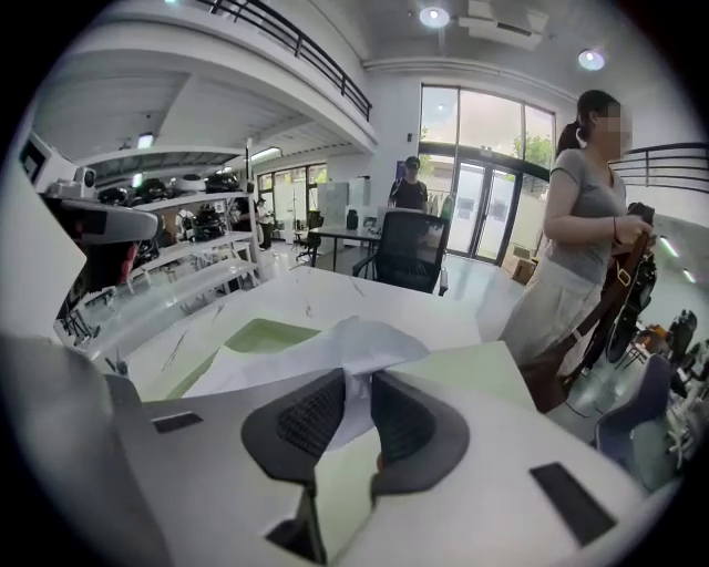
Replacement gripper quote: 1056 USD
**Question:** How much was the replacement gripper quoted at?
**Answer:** It was quoted at 1056 USD.

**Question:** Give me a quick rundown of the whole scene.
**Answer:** A gripper with black jaws is over a white table with crumpled white material and light green pieces on it. Behind it is a bright, high-ceilinged room with an office chair, loaded shelves on the left and tall glass doors at the back. A woman stands on the right, and someone in a dark cap is further back.

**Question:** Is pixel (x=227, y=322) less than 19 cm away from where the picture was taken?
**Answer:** no

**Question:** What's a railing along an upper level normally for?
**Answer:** It keeps people from falling off the edge.

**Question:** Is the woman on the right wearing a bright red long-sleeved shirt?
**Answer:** No, her shirt is grey and short-sleeved.

